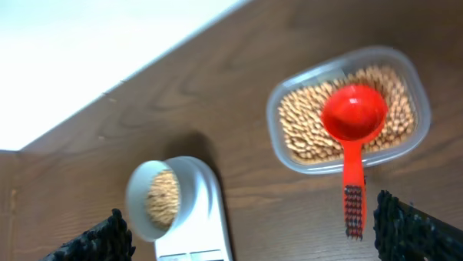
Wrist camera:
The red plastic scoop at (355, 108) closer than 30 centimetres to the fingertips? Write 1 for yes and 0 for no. 1
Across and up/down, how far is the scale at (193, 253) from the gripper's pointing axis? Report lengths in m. left by 0.082 metres, down by 0.268 metres
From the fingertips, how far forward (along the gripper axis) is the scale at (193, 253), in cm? ~21.6 centimetres
